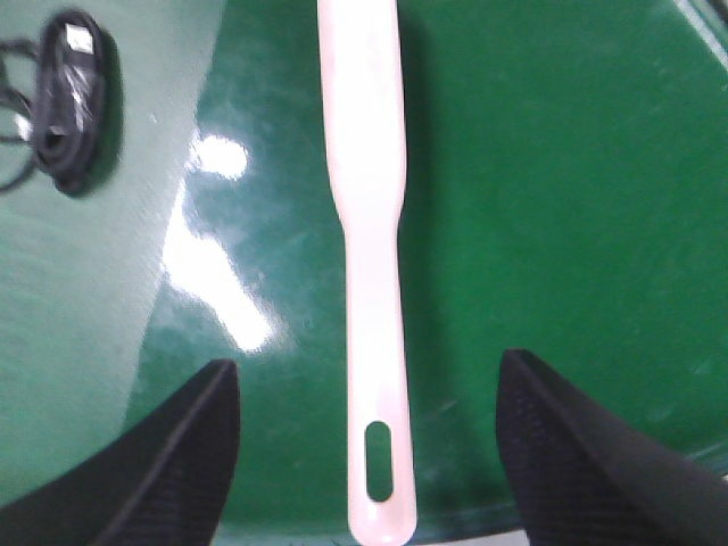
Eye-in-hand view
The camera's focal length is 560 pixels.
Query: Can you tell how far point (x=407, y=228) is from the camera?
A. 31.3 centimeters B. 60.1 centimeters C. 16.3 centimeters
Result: A.
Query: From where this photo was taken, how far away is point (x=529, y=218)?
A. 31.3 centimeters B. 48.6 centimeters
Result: A.
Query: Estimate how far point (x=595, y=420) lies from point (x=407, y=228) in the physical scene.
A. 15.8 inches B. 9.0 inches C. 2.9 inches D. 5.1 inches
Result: B.
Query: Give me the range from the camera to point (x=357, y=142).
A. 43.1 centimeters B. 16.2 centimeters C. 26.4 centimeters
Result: C.
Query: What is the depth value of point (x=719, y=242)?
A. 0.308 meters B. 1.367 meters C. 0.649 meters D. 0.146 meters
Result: A.
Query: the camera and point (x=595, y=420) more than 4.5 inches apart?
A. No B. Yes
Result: A.
